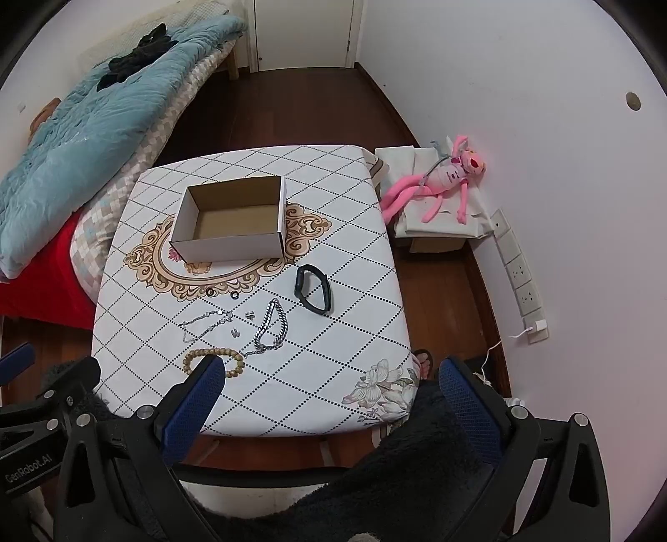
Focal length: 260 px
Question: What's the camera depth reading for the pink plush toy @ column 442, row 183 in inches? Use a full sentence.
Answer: Measured from the camera, the pink plush toy @ column 442, row 183 is 31.2 in away.

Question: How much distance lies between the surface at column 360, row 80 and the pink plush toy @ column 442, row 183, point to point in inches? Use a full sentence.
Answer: Between the surface at column 360, row 80 and the pink plush toy @ column 442, row 183, the distance is 61.9 in.

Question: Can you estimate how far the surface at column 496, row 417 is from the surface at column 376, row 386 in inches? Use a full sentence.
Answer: The straight-line distance between the surface at column 376, row 386 and the surface at column 496, row 417 is 11.7 in.

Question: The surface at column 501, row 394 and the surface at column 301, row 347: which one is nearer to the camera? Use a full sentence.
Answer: Between the surface at column 301, row 347 and the surface at column 501, row 394, the nearer to the camera turns out to be the surface at column 301, row 347.

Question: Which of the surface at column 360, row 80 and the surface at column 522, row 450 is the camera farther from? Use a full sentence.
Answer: Of the surface at column 360, row 80 and the surface at column 522, row 450, the one sitting further away is the surface at column 360, row 80.

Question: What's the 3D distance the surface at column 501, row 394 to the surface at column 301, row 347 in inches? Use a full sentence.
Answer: The vector from the surface at column 501, row 394 to the surface at column 301, row 347 has a length of 31.8 in.

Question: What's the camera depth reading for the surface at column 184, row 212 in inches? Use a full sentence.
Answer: Measured from the camera, the surface at column 184, row 212 is 14.7 in away.

